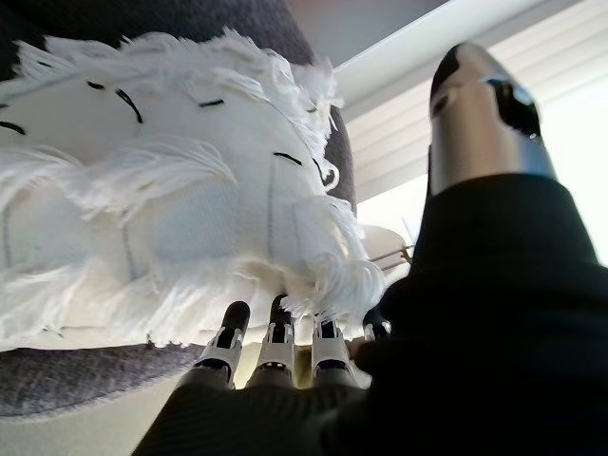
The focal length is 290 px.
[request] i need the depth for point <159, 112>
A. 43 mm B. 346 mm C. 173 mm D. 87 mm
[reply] C
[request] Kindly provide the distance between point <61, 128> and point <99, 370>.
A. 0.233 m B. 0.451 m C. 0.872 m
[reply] A
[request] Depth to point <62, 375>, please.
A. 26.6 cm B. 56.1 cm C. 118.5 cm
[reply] A
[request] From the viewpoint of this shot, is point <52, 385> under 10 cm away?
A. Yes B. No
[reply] B
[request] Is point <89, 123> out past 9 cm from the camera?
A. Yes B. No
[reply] A
